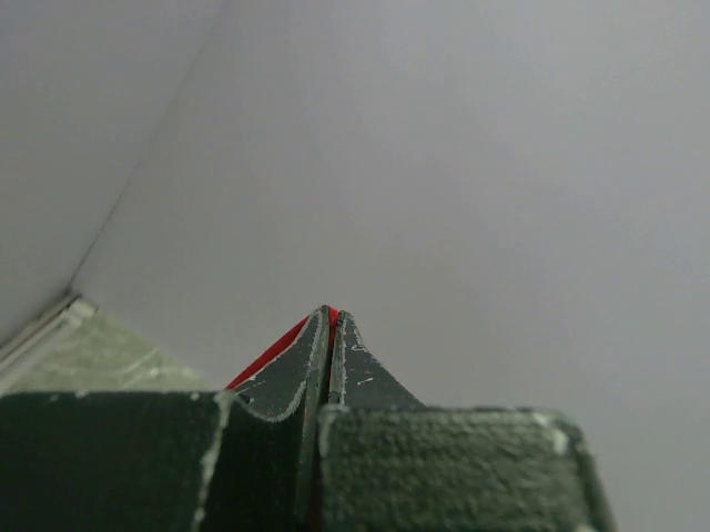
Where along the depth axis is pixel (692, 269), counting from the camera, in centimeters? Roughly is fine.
About 56 centimeters from the camera.

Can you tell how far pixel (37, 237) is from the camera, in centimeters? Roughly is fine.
48 centimeters from the camera.

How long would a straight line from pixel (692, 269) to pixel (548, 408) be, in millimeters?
Around 296 millimeters.

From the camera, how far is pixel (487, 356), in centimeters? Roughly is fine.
It's about 67 centimeters away.

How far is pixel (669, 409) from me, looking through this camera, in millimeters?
Pixel (669, 409) sits about 670 millimeters away.

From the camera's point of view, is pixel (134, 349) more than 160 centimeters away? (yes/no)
No

